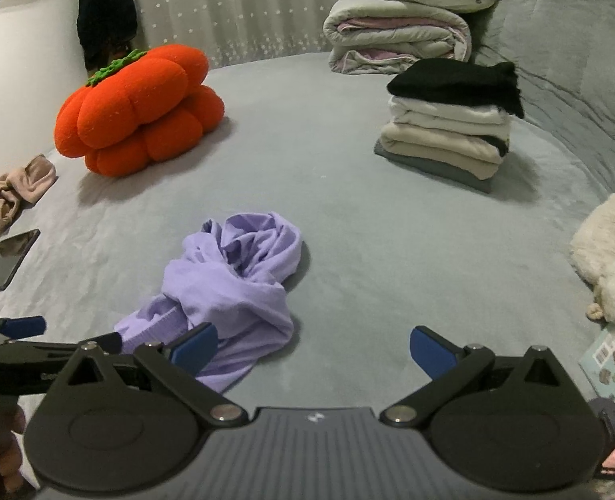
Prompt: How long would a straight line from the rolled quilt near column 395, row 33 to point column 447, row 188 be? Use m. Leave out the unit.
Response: 0.739

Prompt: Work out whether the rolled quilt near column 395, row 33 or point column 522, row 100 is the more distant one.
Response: rolled quilt near column 395, row 33

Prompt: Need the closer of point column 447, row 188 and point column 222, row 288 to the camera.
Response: point column 222, row 288

